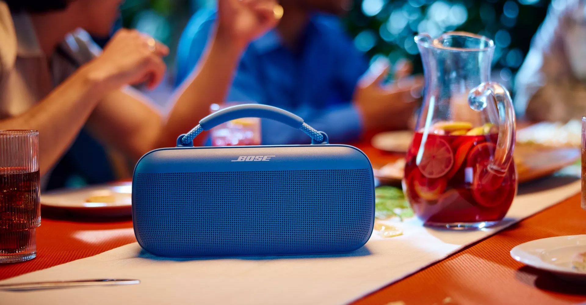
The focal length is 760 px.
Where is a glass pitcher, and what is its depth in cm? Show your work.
Position in the image: (461, 138)
Edges: (461, 32), (462, 229)
Apparent size = sqrt((462 - 461)^2 + (229 - 32)^2) = 197 px
Real size: about 25.5 cm
Depth = focal length * real size / apparent size = 760 * 25.5 / 197 = 98.4 cm
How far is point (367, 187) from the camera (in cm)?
89.0
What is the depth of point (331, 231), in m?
0.884
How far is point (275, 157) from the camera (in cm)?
88.0
